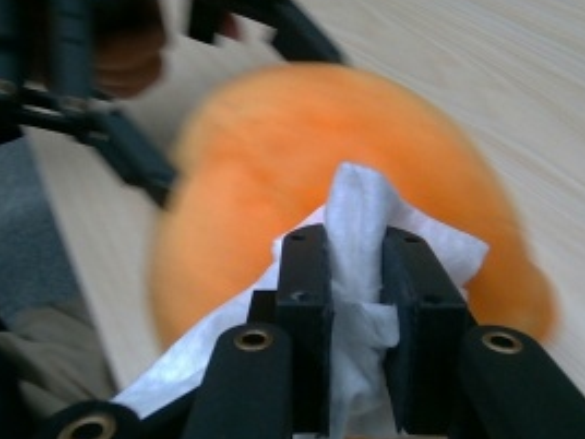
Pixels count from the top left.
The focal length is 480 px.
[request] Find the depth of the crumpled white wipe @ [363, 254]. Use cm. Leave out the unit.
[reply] 9.5
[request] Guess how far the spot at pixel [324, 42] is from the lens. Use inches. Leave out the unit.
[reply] 7.6
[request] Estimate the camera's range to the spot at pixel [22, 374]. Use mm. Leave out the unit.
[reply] 309
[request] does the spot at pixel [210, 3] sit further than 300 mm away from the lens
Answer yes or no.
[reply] No.
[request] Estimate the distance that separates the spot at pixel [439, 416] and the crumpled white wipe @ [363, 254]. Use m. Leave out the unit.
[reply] 0.034
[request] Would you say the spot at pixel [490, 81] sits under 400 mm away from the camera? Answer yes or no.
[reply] Yes.
